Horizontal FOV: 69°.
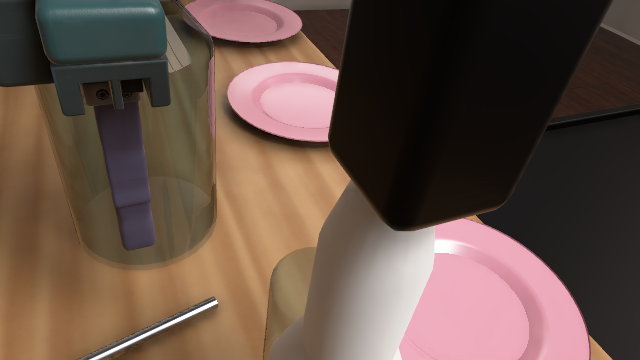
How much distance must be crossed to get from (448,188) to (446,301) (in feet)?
1.046

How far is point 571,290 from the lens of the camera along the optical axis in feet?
1.605

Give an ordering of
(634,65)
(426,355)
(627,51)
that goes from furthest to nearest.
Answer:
(627,51)
(634,65)
(426,355)

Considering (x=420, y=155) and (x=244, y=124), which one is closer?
(x=420, y=155)

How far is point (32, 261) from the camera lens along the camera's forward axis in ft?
1.214

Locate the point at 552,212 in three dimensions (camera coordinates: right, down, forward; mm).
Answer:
(296, 41, 588)

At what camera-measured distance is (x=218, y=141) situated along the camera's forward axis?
0.527 meters

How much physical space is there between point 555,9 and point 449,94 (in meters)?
0.021

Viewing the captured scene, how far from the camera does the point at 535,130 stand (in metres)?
0.095

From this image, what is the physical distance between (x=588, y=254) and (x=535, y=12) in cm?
55.1

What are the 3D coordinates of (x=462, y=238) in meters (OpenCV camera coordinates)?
(0.134, 0.055, 0.435)

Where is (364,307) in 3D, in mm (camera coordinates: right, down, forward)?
(13, 37, 133)

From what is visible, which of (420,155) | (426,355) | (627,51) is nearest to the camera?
(420,155)

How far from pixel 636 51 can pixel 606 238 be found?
13.122ft

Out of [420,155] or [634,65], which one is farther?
[634,65]

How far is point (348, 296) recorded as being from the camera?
0.436 feet

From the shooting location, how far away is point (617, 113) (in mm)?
805

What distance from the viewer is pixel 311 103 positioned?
61.0 centimetres

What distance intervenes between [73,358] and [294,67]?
1.533 ft

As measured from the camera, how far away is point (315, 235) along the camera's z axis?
1.420 ft

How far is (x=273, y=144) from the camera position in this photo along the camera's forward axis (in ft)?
1.759

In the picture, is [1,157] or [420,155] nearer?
[420,155]

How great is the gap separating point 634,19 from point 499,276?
4580 mm
